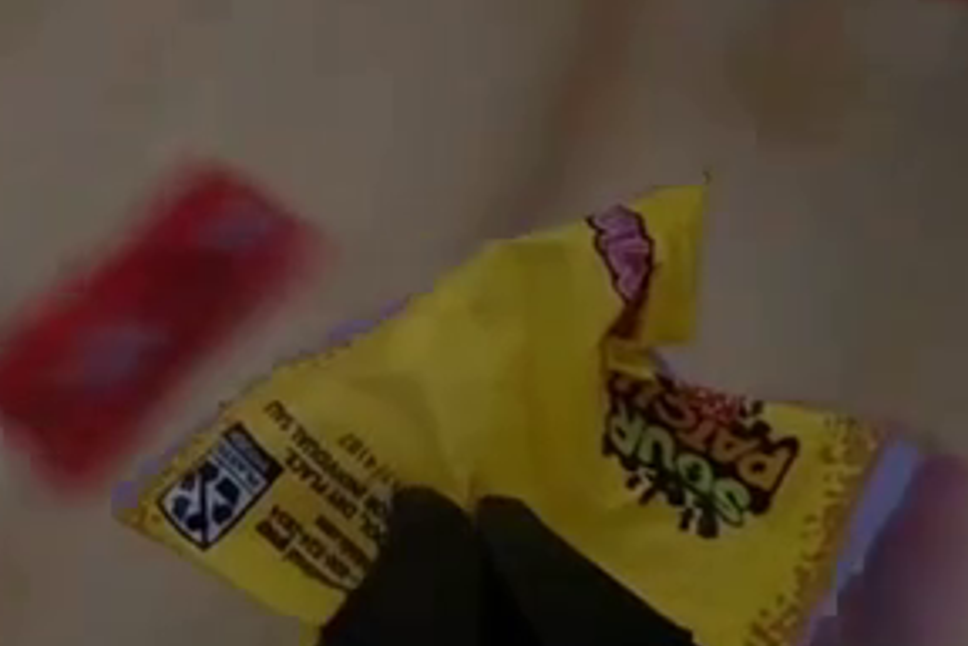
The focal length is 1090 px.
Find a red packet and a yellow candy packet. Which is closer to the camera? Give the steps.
Red packet: pixel (99, 348), depth: about 33.7 cm
Yellow candy packet: pixel (502, 395), depth: about 12.1 cm
Depths: 12.1 < 33.7
Closer to the camera: yellow candy packet
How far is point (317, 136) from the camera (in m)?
0.367
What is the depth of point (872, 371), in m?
0.345
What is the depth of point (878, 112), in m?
0.380
